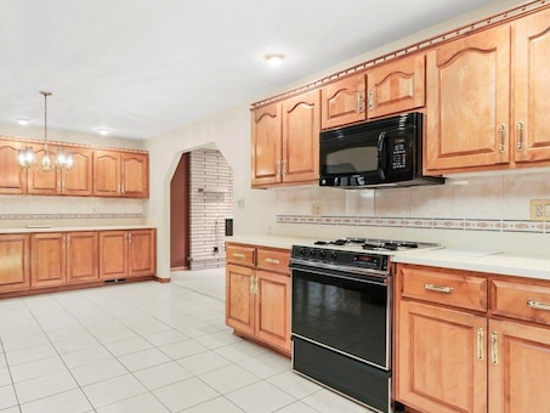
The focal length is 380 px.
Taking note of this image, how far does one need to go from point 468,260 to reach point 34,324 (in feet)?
13.6

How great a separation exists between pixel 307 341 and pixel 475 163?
1.62m

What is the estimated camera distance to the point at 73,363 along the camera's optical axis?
2.92m

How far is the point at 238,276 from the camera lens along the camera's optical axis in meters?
3.46

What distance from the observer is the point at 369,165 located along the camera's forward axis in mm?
2622

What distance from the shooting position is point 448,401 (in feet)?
6.71

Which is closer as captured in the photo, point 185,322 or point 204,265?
point 185,322

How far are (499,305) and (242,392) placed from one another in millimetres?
1653

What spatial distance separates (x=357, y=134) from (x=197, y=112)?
8.98ft

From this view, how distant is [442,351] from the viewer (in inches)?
81.4

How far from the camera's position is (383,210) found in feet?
9.88

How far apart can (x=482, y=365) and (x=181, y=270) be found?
6.15 metres

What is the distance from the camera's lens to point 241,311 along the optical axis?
3.43 metres

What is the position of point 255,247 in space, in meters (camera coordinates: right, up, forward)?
(-0.18, -0.36, 3.28)

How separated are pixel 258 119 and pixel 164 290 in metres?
3.22

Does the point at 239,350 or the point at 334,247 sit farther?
the point at 239,350

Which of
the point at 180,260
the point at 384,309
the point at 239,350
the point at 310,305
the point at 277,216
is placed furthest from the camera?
the point at 180,260

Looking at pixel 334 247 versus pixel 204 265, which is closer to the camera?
pixel 334 247

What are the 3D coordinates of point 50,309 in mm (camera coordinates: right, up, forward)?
(-2786, -1270, 4502)

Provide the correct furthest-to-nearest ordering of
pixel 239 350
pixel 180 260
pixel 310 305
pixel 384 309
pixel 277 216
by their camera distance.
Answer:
1. pixel 180 260
2. pixel 277 216
3. pixel 239 350
4. pixel 310 305
5. pixel 384 309

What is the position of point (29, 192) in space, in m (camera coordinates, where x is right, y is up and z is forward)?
(-3.57, 0.20, 5.27)

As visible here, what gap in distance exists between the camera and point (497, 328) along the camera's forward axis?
1865 mm

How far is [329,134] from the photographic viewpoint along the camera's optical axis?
290cm
